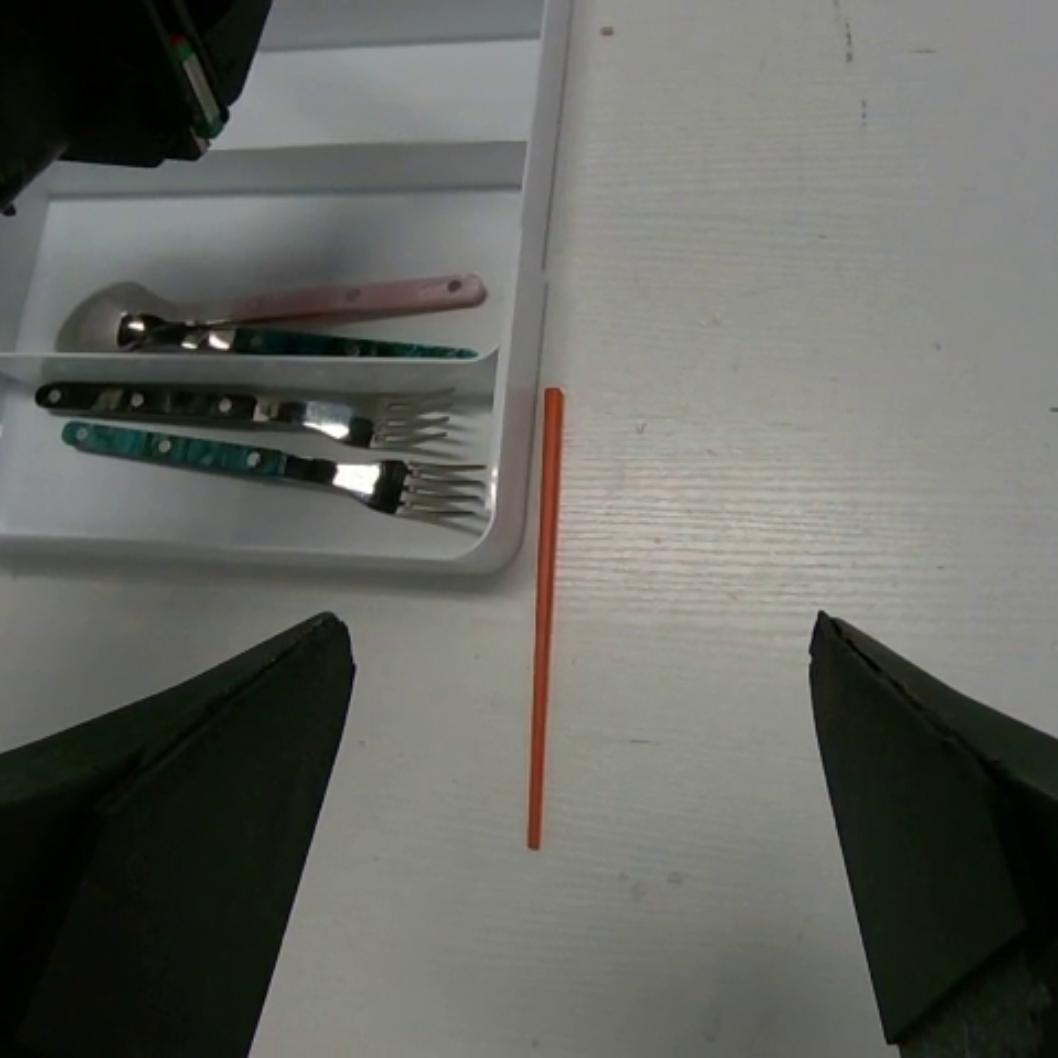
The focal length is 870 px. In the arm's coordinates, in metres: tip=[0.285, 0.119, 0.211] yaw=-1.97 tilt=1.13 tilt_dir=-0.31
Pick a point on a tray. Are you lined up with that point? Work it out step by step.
Tray: at (386, 148)
Going straight down, the gripper lands at: (686, 700)
Error right in the image: about -0.129 m
Error up in the image: about 0.242 m
Image right, in the arm's axes = (cos(yaw), sin(yaw)) = (cos(-1.97), sin(-1.97)) = (-0.389, -0.921)
Image up, in the arm's axes = (-sin(yaw), cos(yaw)) = (0.921, -0.389)
Move = error right * image right + error up * image up = -0.129 * (-0.389, -0.921) + 0.242 * (0.921, -0.389) = (0.273, 0.025) m
Goal = tip + move = (0.285, 0.119) + (0.273, 0.025) = (0.558, 0.144) m
Length of the move = sqrt(0.273^2 + 0.025^2) = 0.274 m
Lined up (within 0.02 m)? 0.274 >= 0.02, so no
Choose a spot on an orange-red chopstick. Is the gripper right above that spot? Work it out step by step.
Orange-red chopstick: at (554, 406)
Going straight down, the gripper lands at: (686, 700)
Error right in the image: about -0.054 m
Error up in the image: about 0.123 m
Image right, in the arm's axes = (cos(yaw), sin(yaw)) = (cos(-1.97), sin(-1.97)) = (-0.389, -0.921)
Image up, in the arm's axes = (-sin(yaw), cos(yaw)) = (0.921, -0.389)
Move = error right * image right + error up * image up = -0.054 * (-0.389, -0.921) + 0.123 * (0.921, -0.389) = (0.134, 0.002) m
Goal = tip + move = (0.285, 0.119) + (0.134, 0.002) = (0.419, 0.121) m
Length of the move = sqrt(0.134^2 + 0.002^2) = 0.134 m
Lined up (within 0.02 m)? 0.134 >= 0.02, so no
